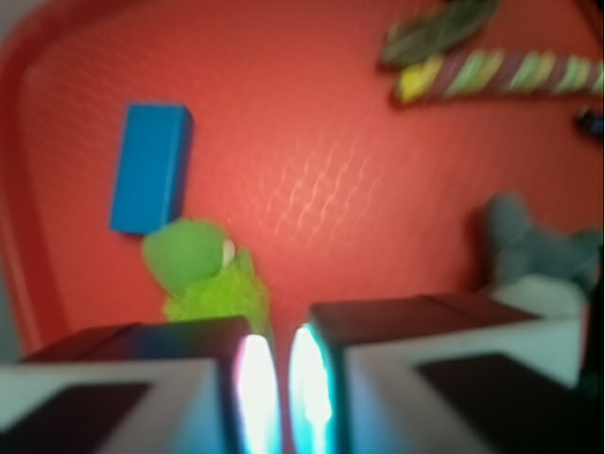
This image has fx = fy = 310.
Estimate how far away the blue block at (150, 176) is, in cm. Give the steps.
True size ≈ 6.1 cm
Edge pixels: (143, 234), (160, 105)
Size in the image = sqrt((160 - 143)^2 + (234 - 105)^2) = 130 px
Distance = focal length * true size / size in the image = 310 * 6.1 / 130 = 14.5 cm
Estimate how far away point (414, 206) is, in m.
0.150
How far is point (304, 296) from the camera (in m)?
0.148
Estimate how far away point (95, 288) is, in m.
0.152
